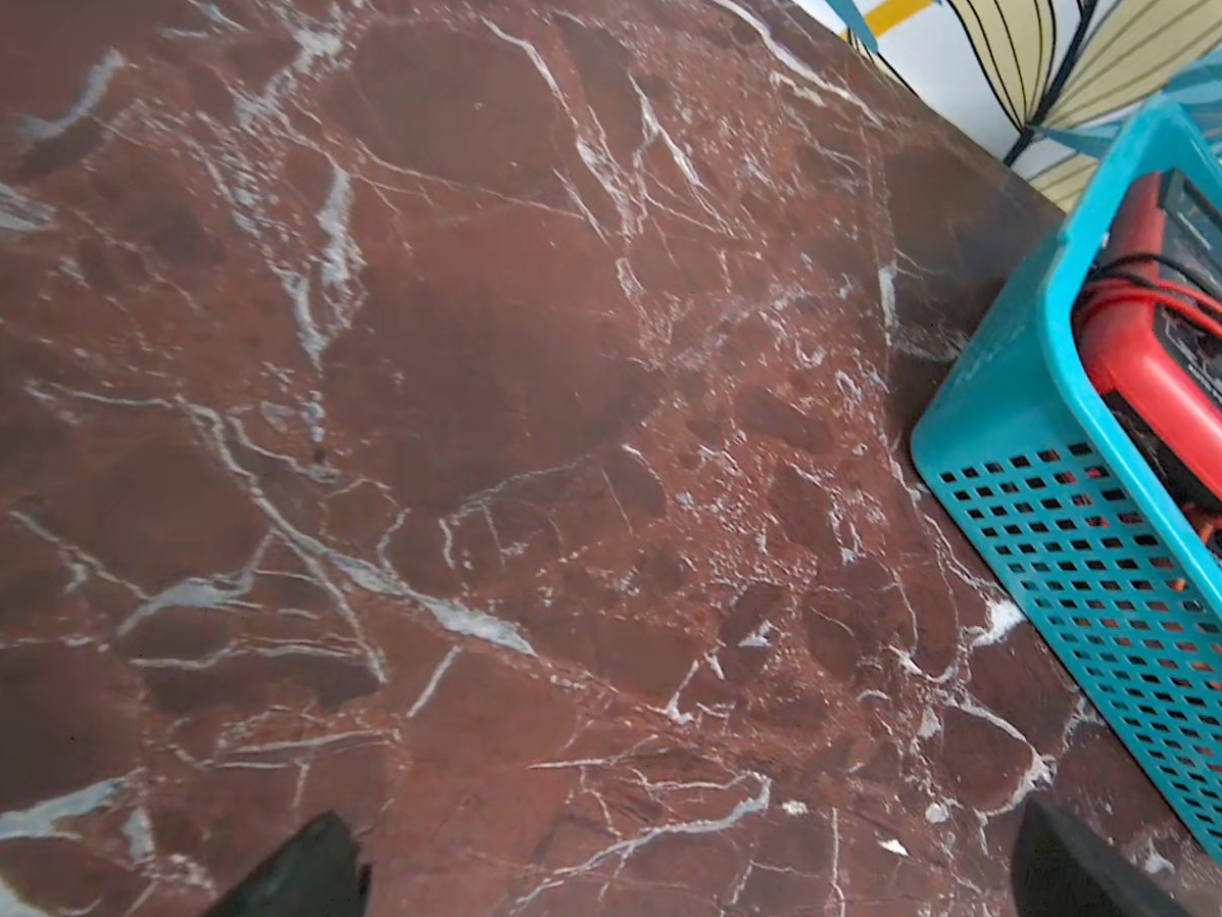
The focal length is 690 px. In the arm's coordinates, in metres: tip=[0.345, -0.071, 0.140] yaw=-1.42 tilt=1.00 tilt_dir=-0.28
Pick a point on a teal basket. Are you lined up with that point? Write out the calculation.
Teal basket: pixel (1028, 460)
Going straight down, the gripper lands at: (447, 801)
Gap right in the image ≈ 0.193 m
Gap up in the image ≈ 0.112 m
Image right, in the arm's axes = (cos(yaw), sin(yaw)) = (cos(-1.42), sin(-1.42)) = (0.150, -0.989)
Image up, in the arm's axes = (-sin(yaw), cos(yaw)) = (0.989, 0.150)
Move = gap right × image right + gap up × image up = 0.193 × (0.150, -0.989) + 0.112 × (0.989, 0.150) = (0.140, -0.174) m
Goal = tip + move = (0.345, -0.071) + (0.140, -0.174) = (0.485, -0.245) m
Length of the move = √(0.140² + (-0.174)²) = 0.223 m
Lined up (within 0.02 m)? 0.223 ≥ 0.02, so no
